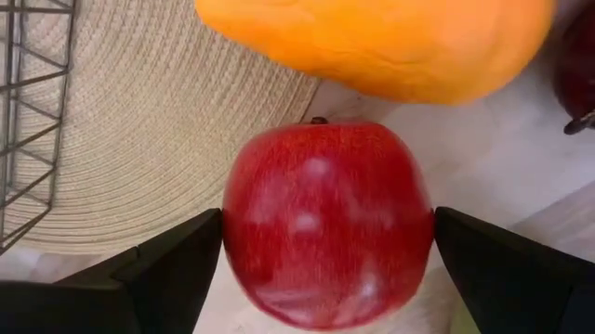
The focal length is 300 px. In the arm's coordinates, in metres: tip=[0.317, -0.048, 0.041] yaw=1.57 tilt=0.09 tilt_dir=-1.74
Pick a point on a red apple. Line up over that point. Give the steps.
Red apple: pixel (325, 223)
Where the gripper would land: (328, 222)
Offset right in the image ≈ 0.000 m
Offset up in the image ≈ 0.012 m
Image right, in the arm's axes = (cos(yaw), sin(yaw)) = (cos(1.57), sin(1.57)) = (0.001, 1.000)
Image up, in the arm's axes = (-sin(yaw), cos(yaw)) = (-1.000, 0.001)
Move = offset right × image right + offset up × image up = 0.000 × (0.001, 1.000) + 0.012 × (-1.000, 0.001) = (-0.012, 0.000) m
Goal = tip + move = (0.317, -0.048) + (-0.012, 0.000) = (0.305, -0.048) m
Distance to move = √((-0.012)² + 0.000²) = 0.012 m
Lined up before the move (within 0.02 m)? 0.012 < 0.02, so yes
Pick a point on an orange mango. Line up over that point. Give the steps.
Orange mango: pixel (390, 46)
Where the gripper would land: (328, 222)
Offset right in the image ≈ 0.017 m
Offset up in the image ≈ 0.059 m
Image right, in the arm's axes = (cos(yaw), sin(yaw)) = (cos(1.57), sin(1.57)) = (0.001, 1.000)
Image up, in the arm's axes = (-sin(yaw), cos(yaw)) = (-1.000, 0.001)
Move = offset right × image right + offset up × image up = 0.017 × (0.001, 1.000) + 0.059 × (-1.000, 0.001) = (-0.059, 0.017) m
Goal = tip + move = (0.317, -0.048) + (-0.059, 0.017) = (0.258, -0.031) m
Distance to move = √((-0.059)² + 0.017²) = 0.061 m
Lined up before the move (within 0.02 m)? 0.061 ≥ 0.02, so no
